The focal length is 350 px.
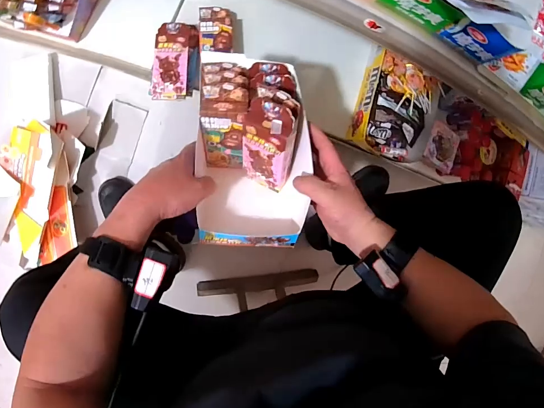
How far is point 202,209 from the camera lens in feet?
1.56

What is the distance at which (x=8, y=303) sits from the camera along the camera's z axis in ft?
1.05

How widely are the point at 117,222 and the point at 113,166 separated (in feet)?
1.64

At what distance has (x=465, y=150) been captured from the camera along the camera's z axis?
2.280ft

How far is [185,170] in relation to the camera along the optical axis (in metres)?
0.40

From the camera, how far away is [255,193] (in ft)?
1.65

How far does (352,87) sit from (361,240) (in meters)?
0.42

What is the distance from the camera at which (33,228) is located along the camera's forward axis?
2.225ft

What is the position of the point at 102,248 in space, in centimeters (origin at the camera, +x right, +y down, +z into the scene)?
(-16.7, 4.8, 31.3)

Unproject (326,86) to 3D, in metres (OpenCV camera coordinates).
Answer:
(0.118, -0.246, 0.696)

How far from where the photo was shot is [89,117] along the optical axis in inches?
28.64

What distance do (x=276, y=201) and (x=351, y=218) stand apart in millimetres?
127

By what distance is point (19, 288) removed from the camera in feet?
1.12

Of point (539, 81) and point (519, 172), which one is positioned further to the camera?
point (519, 172)

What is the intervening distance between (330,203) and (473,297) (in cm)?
21.1

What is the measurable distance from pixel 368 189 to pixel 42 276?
2.445 ft

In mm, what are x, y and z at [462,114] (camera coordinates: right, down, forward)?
(472, -207, 737)

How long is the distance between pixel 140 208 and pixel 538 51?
0.48 meters

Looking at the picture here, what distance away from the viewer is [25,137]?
2.118 feet
